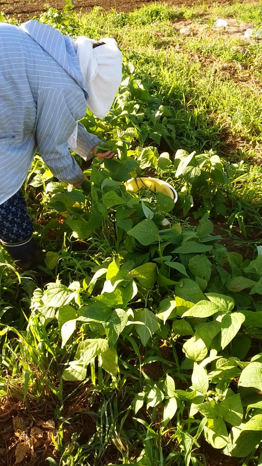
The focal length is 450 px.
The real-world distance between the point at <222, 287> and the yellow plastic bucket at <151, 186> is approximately 61 centimeters.
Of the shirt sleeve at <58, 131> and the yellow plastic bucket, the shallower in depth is the shirt sleeve.
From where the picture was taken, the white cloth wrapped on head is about 161 centimeters away.
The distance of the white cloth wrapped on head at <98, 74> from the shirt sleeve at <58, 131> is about 25 centimeters.
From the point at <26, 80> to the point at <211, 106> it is 155 centimeters.
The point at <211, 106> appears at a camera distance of 274 centimeters.
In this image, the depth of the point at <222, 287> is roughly 163 centimeters.
